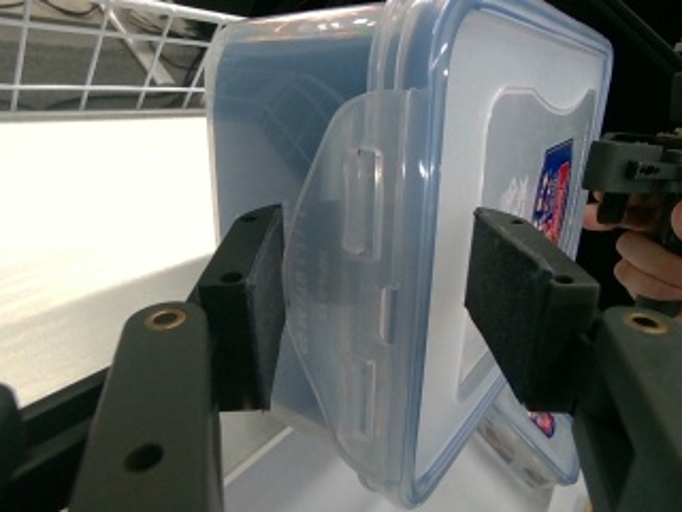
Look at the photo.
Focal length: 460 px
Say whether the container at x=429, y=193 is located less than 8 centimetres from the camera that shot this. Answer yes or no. no
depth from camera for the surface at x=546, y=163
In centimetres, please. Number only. 21
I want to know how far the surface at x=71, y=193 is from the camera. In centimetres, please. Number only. 39
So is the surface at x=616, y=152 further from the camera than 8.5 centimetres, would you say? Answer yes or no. yes
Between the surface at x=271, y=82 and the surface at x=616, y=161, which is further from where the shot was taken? surface at x=616, y=161
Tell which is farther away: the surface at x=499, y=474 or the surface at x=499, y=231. surface at x=499, y=474
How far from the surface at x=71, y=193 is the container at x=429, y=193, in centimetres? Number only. 38
